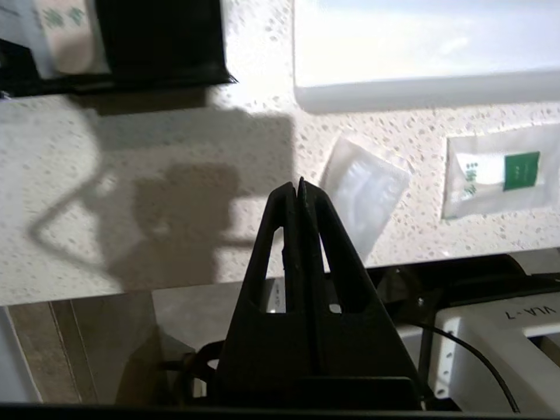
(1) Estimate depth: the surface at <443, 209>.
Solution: The camera's distance to the surface at <443, 209> comes out to 310 millimeters.
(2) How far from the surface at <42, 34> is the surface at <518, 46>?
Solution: The straight-line distance between the surface at <518, 46> and the surface at <42, 34> is 305 millimeters.
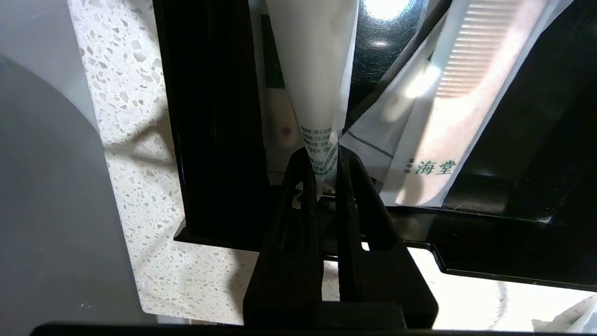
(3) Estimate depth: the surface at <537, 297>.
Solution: The camera's distance to the surface at <537, 297> comes out to 223 millimeters.
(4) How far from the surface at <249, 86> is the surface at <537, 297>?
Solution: The straight-line distance between the surface at <537, 297> and the surface at <249, 86> is 252 millimeters.
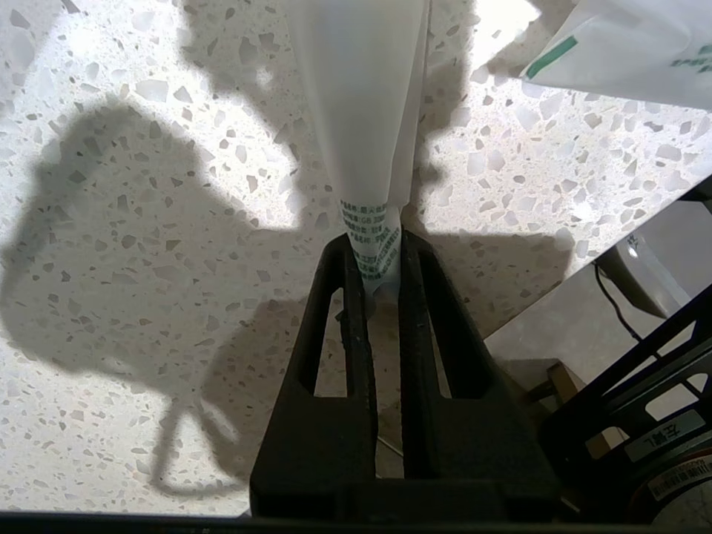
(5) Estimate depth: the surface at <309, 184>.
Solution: The camera's distance to the surface at <309, 184> comes out to 124 millimeters.
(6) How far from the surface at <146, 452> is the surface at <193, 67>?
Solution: The straight-line distance between the surface at <193, 67> and the surface at <146, 452> is 133 millimeters.
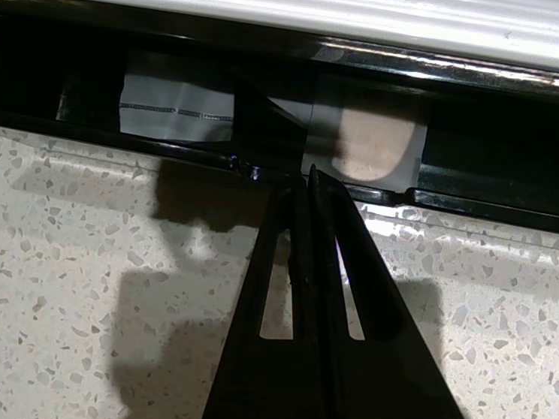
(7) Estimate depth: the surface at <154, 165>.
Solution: The camera's distance to the surface at <154, 165> comes out to 182 millimeters.
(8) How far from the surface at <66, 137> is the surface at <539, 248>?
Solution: The straight-line distance between the surface at <539, 248> and the surface at <66, 137> is 156 millimeters.
